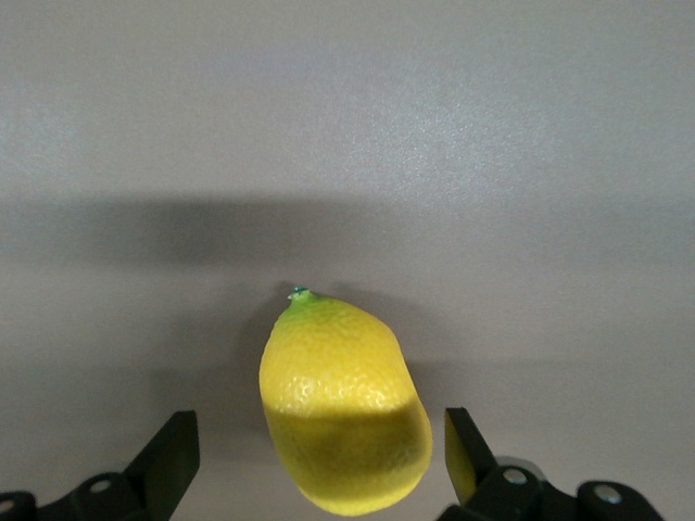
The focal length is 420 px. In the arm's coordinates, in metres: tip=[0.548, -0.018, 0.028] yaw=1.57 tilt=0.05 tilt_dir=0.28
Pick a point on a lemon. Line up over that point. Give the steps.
Lemon: at (338, 381)
Where the gripper would land: (322, 415)
Error right in the image ≈ 0.007 m
Error up in the image ≈ 0.023 m
Image right, in the arm's axes = (cos(yaw), sin(yaw)) = (cos(1.57), sin(1.57)) = (0.001, 1.000)
Image up, in the arm's axes = (-sin(yaw), cos(yaw)) = (-1.000, 0.001)
Move = error right × image right + error up × image up = 0.007 × (0.001, 1.000) + 0.023 × (-1.000, 0.001) = (-0.023, 0.007) m
Target = tip + move = (0.548, -0.018) + (-0.023, 0.007) = (0.525, -0.011) m
Distance to move = √((-0.023)² + 0.007²) = 0.024 m
Lined up before moving (within 0.02 m)? 0.024 ≥ 0.02, so no
